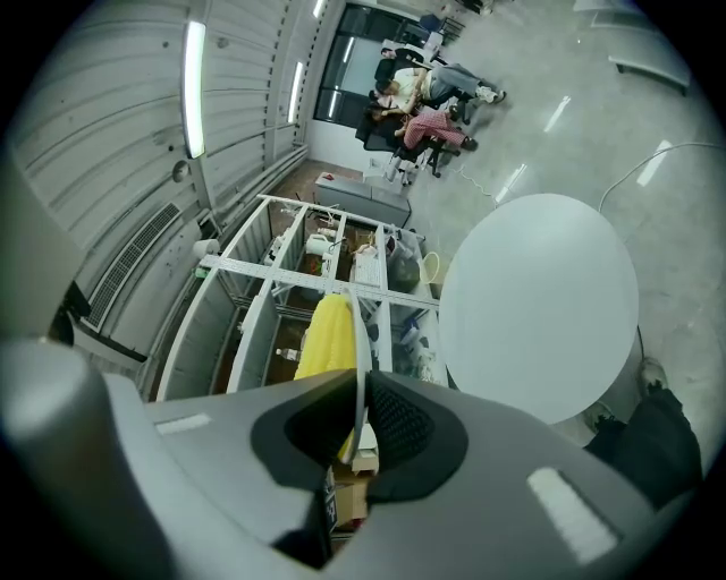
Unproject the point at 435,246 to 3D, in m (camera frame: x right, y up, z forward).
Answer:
(0.731, 0.432, 1.695)

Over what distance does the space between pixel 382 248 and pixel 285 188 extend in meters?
2.689

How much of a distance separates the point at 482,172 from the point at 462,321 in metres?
1.450

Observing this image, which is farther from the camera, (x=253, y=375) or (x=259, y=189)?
(x=259, y=189)

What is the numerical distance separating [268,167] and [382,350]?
3849 millimetres

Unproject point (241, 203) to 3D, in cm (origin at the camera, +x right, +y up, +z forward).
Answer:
(-172.5, 117.7, 194.5)

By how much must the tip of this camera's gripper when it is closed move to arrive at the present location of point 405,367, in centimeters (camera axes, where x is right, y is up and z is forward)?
(33.5, -59.7, 119.3)

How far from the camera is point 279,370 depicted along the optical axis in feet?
4.247

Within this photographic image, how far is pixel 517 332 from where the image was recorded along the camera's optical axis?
26.3 cm

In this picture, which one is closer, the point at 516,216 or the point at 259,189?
the point at 516,216

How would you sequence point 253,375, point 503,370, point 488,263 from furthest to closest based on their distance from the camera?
point 253,375, point 488,263, point 503,370

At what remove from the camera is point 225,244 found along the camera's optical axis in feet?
5.961

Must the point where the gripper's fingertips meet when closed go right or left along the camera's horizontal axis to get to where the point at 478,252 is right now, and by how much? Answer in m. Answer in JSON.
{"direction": "right", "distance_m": 0.309}

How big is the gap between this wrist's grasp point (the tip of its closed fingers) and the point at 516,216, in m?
0.449

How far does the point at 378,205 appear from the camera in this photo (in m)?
2.344

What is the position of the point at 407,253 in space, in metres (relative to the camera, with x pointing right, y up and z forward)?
(0.413, 0.333, 1.611)

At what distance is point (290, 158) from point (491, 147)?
3808mm

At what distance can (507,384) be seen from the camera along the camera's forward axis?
25.0 centimetres

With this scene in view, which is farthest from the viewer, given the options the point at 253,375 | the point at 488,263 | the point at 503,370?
the point at 253,375

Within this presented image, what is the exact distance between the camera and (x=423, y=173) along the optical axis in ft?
7.233

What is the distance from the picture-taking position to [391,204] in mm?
2346

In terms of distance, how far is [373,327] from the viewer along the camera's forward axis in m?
1.214

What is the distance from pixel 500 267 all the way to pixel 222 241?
257.0 cm

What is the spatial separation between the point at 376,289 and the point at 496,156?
1.453m

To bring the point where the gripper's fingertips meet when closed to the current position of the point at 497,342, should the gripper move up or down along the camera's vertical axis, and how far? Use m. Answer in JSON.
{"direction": "down", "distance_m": 0.064}

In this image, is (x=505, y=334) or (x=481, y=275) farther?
(x=481, y=275)

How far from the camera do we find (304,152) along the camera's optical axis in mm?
3576
